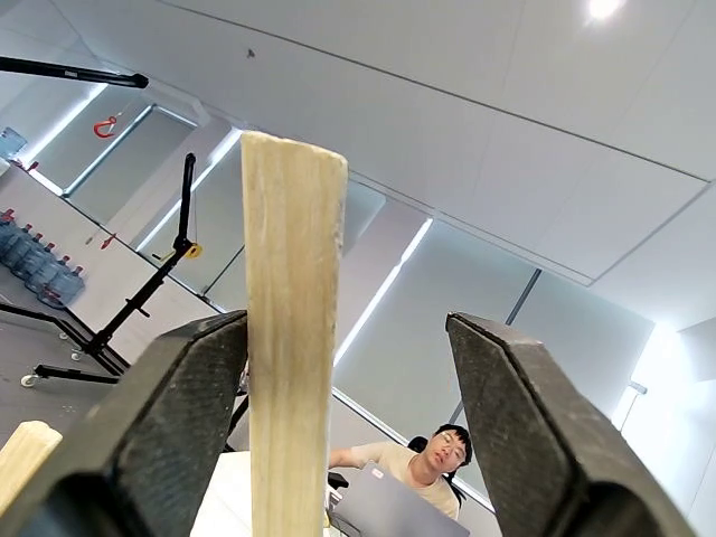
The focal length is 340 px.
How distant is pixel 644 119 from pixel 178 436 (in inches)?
72.61

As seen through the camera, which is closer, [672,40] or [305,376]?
[305,376]

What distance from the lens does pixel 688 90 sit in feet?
3.83

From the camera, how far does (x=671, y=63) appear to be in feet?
3.73

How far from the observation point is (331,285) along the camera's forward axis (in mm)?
89

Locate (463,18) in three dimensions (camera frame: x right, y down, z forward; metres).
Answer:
(0.430, -1.120, 1.388)

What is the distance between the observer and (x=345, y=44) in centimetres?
179.1

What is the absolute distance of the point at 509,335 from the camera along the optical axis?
0.249 ft

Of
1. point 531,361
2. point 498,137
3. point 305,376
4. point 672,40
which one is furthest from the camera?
point 498,137

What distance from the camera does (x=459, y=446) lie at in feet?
3.97

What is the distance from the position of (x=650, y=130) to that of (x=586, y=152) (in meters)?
0.25

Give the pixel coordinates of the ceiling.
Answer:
(448,134)

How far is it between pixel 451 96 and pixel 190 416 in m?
1.97

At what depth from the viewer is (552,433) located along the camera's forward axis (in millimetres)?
54

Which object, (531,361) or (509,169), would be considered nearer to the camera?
(531,361)

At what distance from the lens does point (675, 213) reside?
155.3 centimetres

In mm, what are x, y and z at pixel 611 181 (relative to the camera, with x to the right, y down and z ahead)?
(1193, -522, 1604)

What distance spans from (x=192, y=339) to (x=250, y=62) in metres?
2.82
